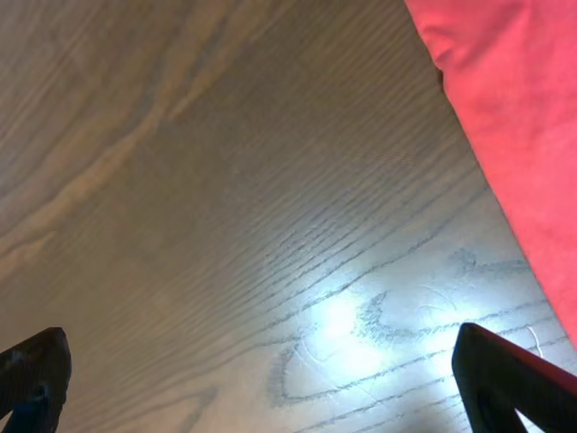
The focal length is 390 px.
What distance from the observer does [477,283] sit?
0.834 ft

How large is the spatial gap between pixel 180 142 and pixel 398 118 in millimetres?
141

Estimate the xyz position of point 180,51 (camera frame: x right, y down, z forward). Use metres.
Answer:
(-0.069, -0.107, 0.246)

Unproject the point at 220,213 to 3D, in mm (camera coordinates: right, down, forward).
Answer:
(-48, -2, 272)

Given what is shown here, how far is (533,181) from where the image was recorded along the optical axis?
23.0 cm

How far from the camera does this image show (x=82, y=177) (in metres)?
0.283

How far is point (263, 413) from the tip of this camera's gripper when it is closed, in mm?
251

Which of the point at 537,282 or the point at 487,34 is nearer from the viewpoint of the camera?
the point at 487,34

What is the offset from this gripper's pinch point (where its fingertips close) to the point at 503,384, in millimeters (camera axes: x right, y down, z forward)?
(49, -2, -15)

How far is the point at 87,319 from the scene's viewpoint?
1.050 ft

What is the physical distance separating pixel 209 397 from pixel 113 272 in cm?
13.0

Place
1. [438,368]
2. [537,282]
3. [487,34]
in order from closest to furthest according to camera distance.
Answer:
[487,34] < [537,282] < [438,368]

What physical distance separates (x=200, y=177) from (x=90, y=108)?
9.4cm

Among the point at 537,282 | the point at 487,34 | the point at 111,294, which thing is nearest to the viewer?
the point at 487,34

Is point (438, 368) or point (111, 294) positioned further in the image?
point (111, 294)

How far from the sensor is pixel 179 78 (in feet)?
0.823

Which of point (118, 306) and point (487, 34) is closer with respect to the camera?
point (487, 34)

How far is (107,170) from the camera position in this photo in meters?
0.278

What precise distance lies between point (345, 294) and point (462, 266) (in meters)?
0.076

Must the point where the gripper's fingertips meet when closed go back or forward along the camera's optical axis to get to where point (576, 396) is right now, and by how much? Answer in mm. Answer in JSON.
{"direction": "back", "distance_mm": 29}

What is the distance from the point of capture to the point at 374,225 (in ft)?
0.839

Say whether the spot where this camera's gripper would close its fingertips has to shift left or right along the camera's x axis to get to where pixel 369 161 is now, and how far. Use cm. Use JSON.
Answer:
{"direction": "right", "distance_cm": 5.7}

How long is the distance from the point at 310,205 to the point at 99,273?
0.597ft

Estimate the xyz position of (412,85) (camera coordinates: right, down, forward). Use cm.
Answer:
(7.1, -7.5, 22.9)

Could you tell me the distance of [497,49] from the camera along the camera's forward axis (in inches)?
8.40

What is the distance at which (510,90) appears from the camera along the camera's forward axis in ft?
0.716

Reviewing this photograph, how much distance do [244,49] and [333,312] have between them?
0.184 meters
